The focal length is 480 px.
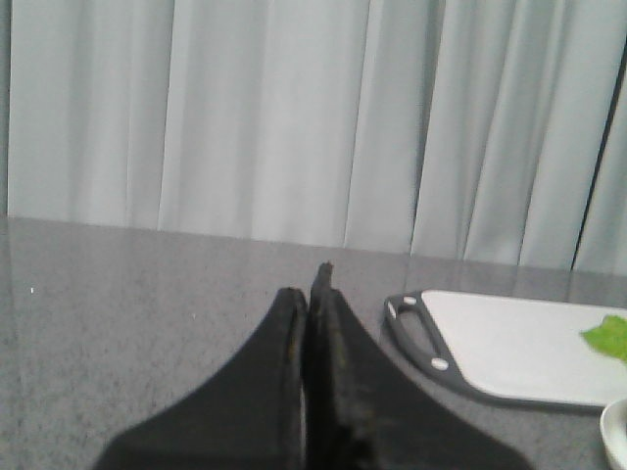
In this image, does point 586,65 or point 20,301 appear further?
point 586,65

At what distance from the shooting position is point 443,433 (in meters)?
0.063

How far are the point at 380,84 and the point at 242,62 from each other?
220 millimetres

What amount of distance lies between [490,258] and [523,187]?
5.23 inches

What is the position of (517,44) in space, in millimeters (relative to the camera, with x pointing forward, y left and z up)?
(741, -311, 258)

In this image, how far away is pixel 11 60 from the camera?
754mm

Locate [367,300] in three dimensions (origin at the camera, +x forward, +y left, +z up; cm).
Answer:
(60.0, -6.7, -10.9)

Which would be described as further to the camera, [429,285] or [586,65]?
[586,65]

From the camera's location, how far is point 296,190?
80.1cm

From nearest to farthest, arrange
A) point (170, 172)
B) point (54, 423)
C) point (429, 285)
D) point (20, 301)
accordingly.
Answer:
point (54, 423), point (20, 301), point (429, 285), point (170, 172)

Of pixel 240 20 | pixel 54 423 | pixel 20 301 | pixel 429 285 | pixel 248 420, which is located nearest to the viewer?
pixel 248 420

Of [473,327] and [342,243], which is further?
[342,243]

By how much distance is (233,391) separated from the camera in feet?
0.238

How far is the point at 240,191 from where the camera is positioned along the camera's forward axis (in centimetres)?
80.6

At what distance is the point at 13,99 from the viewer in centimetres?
77.0

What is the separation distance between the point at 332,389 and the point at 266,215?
2.419 feet

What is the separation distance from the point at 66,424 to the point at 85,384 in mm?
49

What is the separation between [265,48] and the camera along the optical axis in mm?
756

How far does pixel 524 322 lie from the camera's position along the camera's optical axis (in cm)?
56.1

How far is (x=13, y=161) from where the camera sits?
79.5cm

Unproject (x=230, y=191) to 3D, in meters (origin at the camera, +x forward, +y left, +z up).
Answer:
(0.807, 0.141, 0.037)

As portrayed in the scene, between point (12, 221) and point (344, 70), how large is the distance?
59.4 cm

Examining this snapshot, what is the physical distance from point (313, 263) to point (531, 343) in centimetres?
32.3
